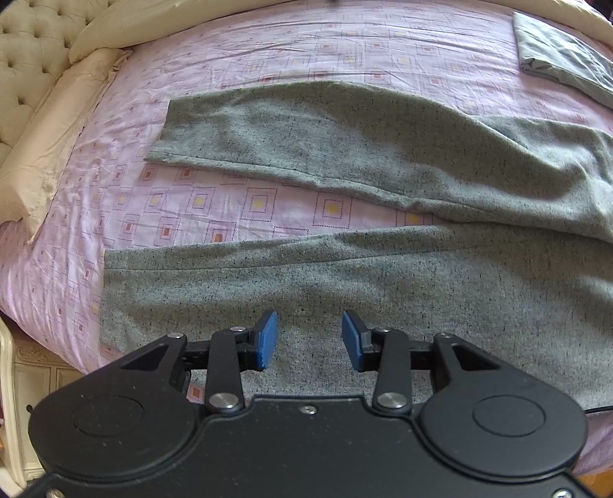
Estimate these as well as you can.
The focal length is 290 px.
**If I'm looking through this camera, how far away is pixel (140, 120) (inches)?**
around 16.8 inches

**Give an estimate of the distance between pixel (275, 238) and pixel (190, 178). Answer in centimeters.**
around 15.9 centimeters

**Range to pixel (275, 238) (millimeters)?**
around 278 millimeters

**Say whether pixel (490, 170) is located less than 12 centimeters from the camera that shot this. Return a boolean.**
false

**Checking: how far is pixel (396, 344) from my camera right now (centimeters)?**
around 9.3 centimeters

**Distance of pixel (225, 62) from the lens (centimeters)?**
around 42.6 centimeters

